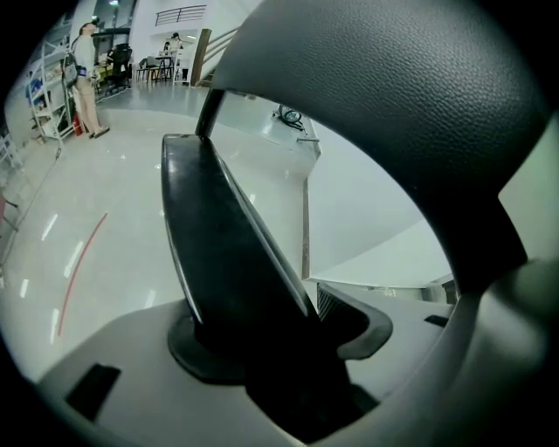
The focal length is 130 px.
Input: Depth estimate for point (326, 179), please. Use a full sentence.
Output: Point (326, 179) sits 96.4 cm from the camera.
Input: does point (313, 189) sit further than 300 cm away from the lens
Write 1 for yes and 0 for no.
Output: 0
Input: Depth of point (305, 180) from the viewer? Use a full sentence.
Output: Point (305, 180) lies at roughly 139.8 cm from the camera.
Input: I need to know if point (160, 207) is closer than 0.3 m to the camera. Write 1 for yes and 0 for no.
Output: 0
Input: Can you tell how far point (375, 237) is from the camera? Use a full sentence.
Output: The distance between the lens and point (375, 237) is 44.0 cm.
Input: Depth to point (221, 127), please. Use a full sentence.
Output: Along the camera's viewing axis, point (221, 127) is 101.7 cm out.
